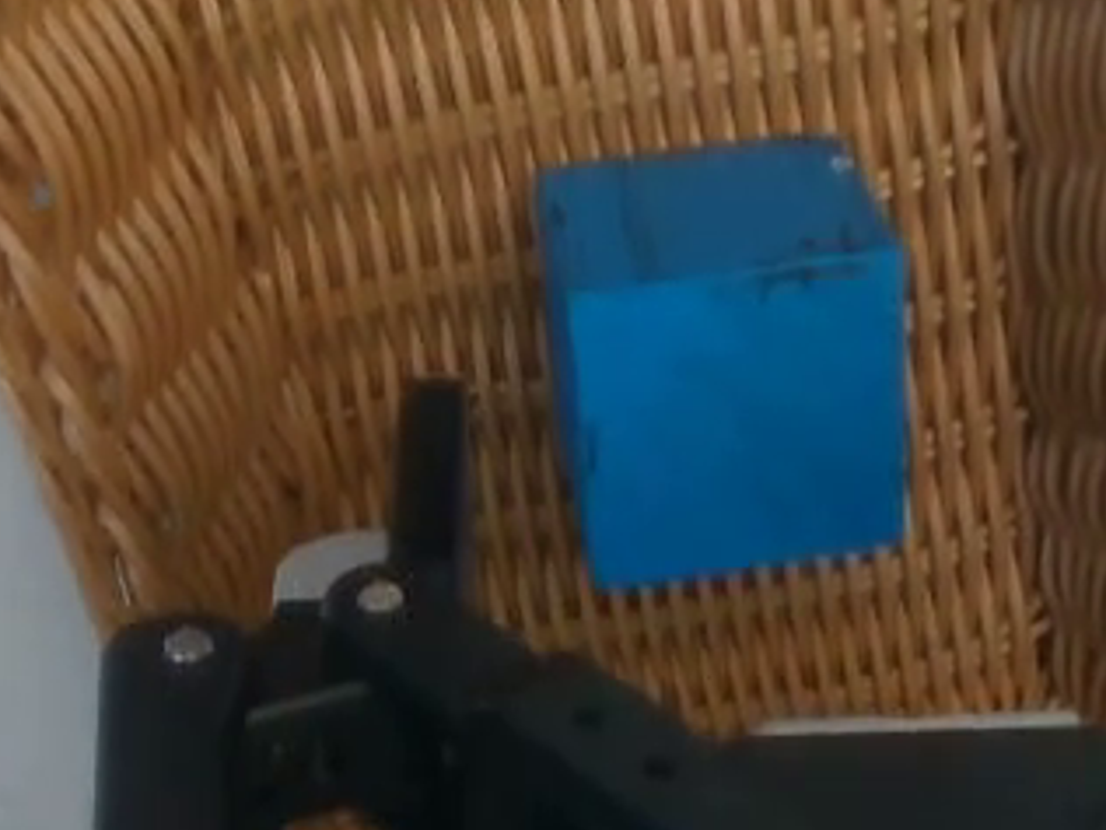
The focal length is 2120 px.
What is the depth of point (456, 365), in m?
0.364
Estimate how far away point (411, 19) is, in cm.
33.1
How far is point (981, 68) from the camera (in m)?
0.344
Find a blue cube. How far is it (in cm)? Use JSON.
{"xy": [726, 278], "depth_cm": 30.1}
